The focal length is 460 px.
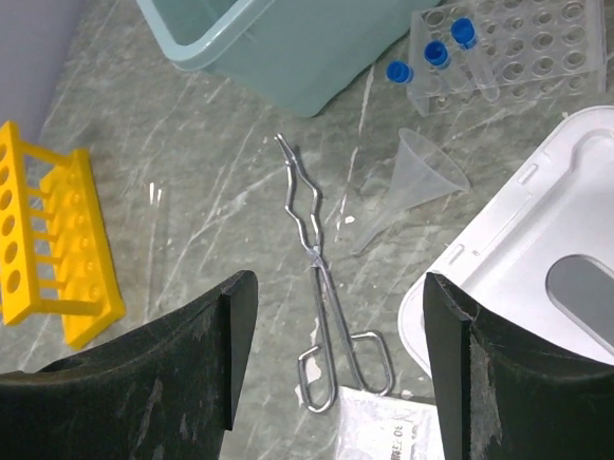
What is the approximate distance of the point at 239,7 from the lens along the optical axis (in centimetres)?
28.2

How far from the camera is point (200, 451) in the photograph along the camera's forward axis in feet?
0.332

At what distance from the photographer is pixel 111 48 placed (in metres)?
0.634

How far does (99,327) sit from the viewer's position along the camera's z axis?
498mm

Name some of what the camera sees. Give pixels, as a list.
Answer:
- clear funnel [413, 184]
- clear rack [535, 32]

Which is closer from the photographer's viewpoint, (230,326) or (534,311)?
(230,326)

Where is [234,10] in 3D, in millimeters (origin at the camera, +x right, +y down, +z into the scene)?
(-44, -135, 285)

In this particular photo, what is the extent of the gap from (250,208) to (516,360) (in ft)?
1.232

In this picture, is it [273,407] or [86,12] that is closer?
[273,407]

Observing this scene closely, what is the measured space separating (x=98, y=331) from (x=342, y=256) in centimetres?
29.2

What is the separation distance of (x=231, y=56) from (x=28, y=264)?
0.282m

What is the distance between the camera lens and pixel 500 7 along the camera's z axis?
1.128 ft

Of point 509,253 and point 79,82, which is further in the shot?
point 79,82

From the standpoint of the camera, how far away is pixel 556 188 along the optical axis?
0.923 ft

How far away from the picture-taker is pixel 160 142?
530 millimetres

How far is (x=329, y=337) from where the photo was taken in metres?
0.361

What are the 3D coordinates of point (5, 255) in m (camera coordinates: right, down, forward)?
(-0.283, 0.025, 0.464)

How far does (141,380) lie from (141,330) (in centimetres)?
2.8
